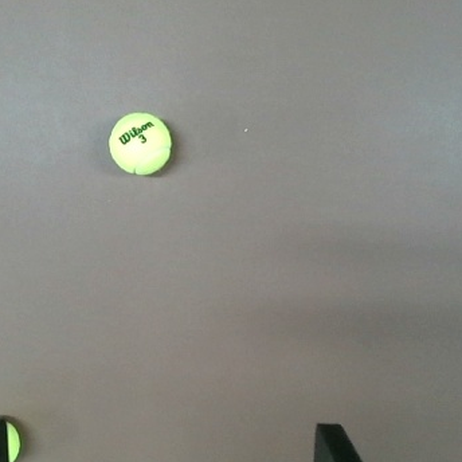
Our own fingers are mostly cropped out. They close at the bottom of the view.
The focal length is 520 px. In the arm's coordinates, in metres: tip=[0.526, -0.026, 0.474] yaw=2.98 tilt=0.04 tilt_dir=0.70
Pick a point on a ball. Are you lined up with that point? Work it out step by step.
Ball: at (141, 145)
Where the gripper would land: (198, 258)
Gap right in the picture: about -0.057 m
Gap up in the picture: about 0.132 m
Picture right, in the arm's axes = (cos(yaw), sin(yaw)) = (cos(2.98), sin(2.98)) = (-0.987, 0.161)
Picture up, in the arm's axes = (-sin(yaw), cos(yaw)) = (-0.161, -0.987)
Move = gap right * picture right + gap up * picture up = -0.057 * (-0.987, 0.161) + 0.132 * (-0.161, -0.987) = (0.035, -0.139) m
New position = tip + move = (0.526, -0.026) + (0.035, -0.139) = (0.561, -0.165) m
Distance to move = sqrt(0.035^2 + (-0.139)^2) = 0.143 m
Lined up (within 0.02 m)? 0.143 >= 0.02, so no
